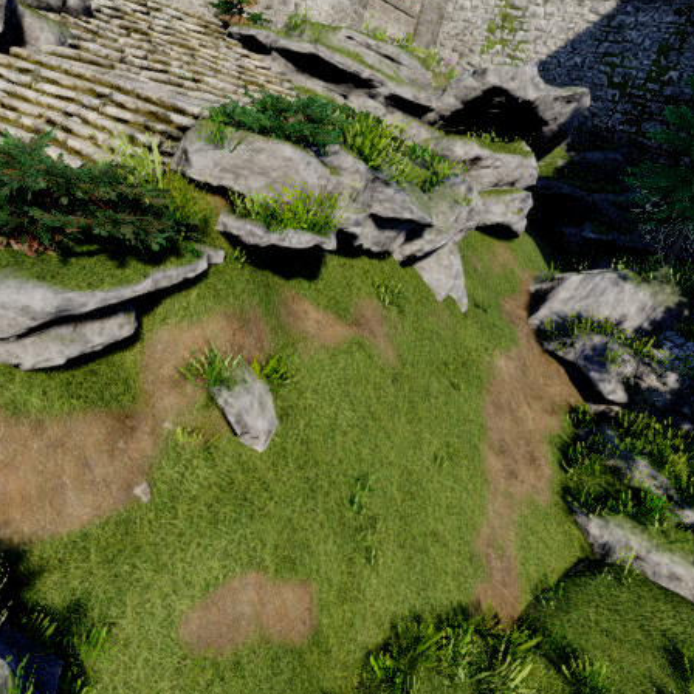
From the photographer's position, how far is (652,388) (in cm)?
1254

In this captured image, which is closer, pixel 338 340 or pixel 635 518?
pixel 338 340

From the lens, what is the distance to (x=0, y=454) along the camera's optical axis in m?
5.45

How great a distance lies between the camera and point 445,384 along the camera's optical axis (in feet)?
35.9

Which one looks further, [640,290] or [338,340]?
[640,290]

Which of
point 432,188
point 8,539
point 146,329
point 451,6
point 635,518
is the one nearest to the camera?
point 8,539

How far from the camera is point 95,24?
11.2 m

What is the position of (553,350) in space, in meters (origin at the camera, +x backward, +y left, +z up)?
(-13.98, -5.94, -0.08)

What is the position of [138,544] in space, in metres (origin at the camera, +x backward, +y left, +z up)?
(-6.08, 2.43, -2.29)

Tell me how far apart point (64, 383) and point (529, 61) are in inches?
1182

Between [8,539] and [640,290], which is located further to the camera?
[640,290]

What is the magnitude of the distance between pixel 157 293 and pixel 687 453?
11.2 metres

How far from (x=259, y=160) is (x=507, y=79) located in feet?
41.2

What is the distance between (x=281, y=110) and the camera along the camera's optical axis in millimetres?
8278

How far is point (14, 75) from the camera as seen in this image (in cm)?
865

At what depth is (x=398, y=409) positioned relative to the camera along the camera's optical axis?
966 cm

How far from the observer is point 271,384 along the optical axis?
25.9 feet

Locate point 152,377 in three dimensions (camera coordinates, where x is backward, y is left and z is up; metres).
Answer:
(-6.82, 2.60, -0.38)

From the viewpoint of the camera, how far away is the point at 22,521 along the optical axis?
5537 mm

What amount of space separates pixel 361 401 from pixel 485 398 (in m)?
3.97

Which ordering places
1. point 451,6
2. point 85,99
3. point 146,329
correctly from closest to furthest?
point 146,329, point 85,99, point 451,6

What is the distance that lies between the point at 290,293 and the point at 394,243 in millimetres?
3088

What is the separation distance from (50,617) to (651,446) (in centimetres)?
1189
